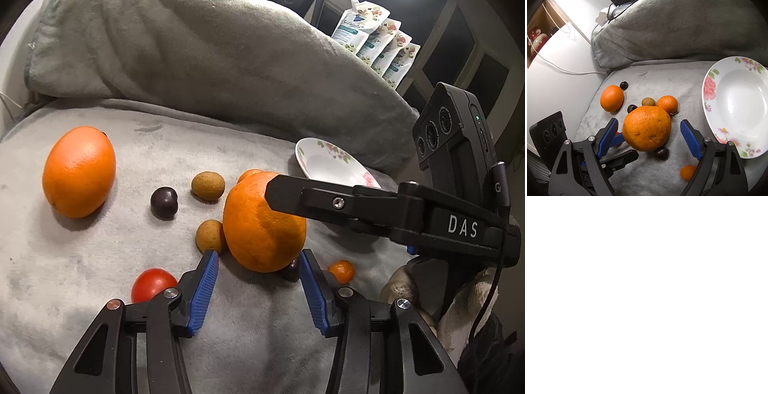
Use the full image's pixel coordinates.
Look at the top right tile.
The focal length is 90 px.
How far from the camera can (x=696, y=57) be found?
7.72 inches

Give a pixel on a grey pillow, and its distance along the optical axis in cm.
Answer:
(678,29), 14.6 cm

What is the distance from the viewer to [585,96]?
0.369 m

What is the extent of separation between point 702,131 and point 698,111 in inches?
1.38

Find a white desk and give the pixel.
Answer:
(556, 60)

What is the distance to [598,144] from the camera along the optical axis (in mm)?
64

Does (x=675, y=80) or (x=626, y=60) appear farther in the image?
(x=626, y=60)

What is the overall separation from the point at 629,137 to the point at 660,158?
0.060 meters

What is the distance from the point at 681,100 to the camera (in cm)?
16.9

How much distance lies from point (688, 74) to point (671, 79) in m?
0.043

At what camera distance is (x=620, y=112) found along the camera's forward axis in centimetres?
24.0

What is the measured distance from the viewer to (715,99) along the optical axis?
0.380ft

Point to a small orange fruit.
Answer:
[688, 172]

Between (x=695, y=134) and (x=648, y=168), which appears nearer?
(x=695, y=134)

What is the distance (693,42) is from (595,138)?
0.764 ft

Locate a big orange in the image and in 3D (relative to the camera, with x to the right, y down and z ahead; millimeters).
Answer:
[647, 128], at (0, 37, 110)

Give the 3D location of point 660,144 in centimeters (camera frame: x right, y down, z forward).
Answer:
(1.8, 6.4, 11.6)

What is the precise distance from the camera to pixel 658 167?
0.119 metres

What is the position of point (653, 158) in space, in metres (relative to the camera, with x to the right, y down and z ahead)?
(0.010, 0.102, 0.134)

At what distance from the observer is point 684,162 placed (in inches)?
4.19

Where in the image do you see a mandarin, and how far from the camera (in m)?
[667, 103], 0.147 m

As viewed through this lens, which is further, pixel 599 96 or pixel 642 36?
pixel 599 96

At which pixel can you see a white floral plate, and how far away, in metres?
[711,84], 0.126 metres
